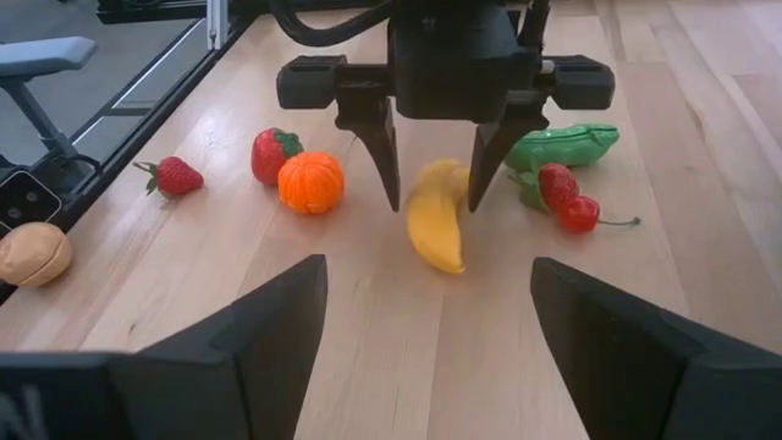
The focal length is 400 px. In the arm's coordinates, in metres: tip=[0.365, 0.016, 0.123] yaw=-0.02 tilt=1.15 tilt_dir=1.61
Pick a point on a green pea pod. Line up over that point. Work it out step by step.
Green pea pod: pixel (574, 146)
Where the gripper would land: (442, 437)
Offset right in the image ≈ 0.117 m
Offset up in the image ≈ 0.185 m
Image right, in the arm's axes = (cos(yaw), sin(yaw)) = (cos(-0.02), sin(-0.02)) = (1.000, -0.020)
Image up, in the arm's axes = (-sin(yaw), cos(yaw)) = (0.020, 1.000)
Move = offset right * image right + offset up * image up = 0.117 * (1.000, -0.020) + 0.185 * (0.020, 1.000) = (0.121, 0.183) m
Target = tip + move = (0.365, 0.016) + (0.121, 0.183) = (0.486, 0.199) m
Length of the move = sqrt(0.121^2 + 0.183^2) = 0.219 m
Lined up already (within 0.02 m)? 0.219 >= 0.02, so no
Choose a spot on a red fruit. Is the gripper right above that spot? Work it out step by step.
Red fruit: pixel (177, 179)
Where the gripper would land: (442, 437)
Offset right in the image ≈ -0.210 m
Offset up in the image ≈ 0.203 m
Image right, in the arm's axes = (cos(yaw), sin(yaw)) = (cos(-0.02), sin(-0.02)) = (1.000, -0.020)
Image up, in the arm's axes = (-sin(yaw), cos(yaw)) = (0.020, 1.000)
Move = offset right * image right + offset up * image up = -0.210 * (1.000, -0.020) + 0.203 * (0.020, 1.000) = (-0.206, 0.207) m
Target = tip + move = (0.365, 0.016) + (-0.206, 0.207) = (0.159, 0.223) m
Length of the move = sqrt((-0.206)^2 + 0.207^2) = 0.292 m
Lined up (within 0.02 m)? 0.292 >= 0.02, so no
